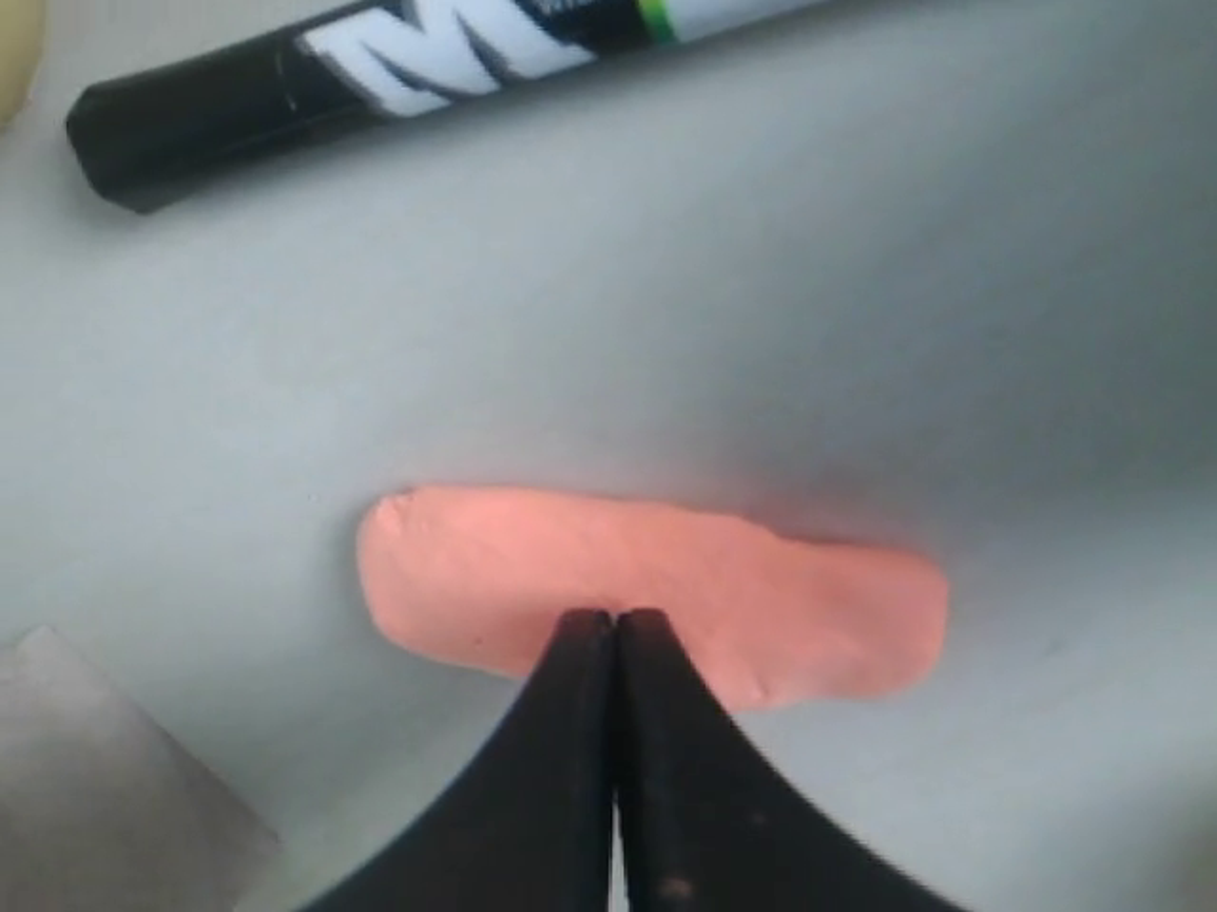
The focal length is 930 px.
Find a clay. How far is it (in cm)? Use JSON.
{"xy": [470, 570], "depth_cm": 13.3}
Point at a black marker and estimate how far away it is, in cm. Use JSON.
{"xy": [366, 65], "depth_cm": 10.6}
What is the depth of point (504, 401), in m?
0.13
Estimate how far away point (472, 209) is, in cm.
12.4
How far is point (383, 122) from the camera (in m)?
0.11
